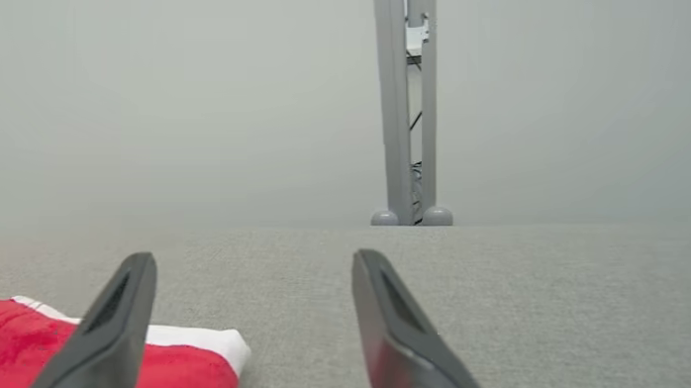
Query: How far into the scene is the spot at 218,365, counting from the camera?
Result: ~229 millimeters
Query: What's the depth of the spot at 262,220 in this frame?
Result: ~777 millimeters
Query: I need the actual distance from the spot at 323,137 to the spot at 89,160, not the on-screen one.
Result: ~406 millimeters
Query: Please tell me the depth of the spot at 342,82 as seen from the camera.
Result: ~675 millimeters
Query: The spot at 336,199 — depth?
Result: ~749 millimeters
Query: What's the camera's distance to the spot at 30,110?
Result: ~744 millimeters
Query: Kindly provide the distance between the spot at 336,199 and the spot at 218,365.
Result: ~527 millimeters
